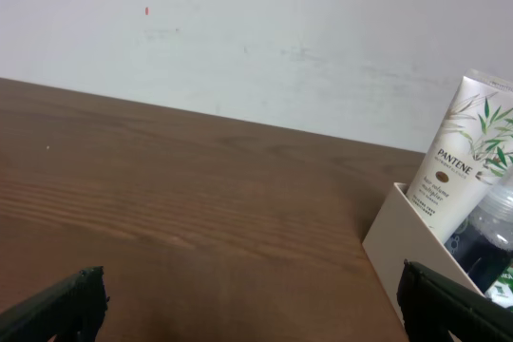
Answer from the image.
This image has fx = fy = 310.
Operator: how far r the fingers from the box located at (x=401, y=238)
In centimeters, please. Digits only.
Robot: 25.2
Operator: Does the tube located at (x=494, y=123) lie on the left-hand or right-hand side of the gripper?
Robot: right
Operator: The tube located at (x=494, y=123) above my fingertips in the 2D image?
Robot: yes
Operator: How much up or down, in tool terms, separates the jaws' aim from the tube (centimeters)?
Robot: up 0.2
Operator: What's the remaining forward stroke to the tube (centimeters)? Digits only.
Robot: 15.7
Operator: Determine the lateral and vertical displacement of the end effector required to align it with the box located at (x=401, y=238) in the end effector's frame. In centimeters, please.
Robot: right 14.9, down 11.6
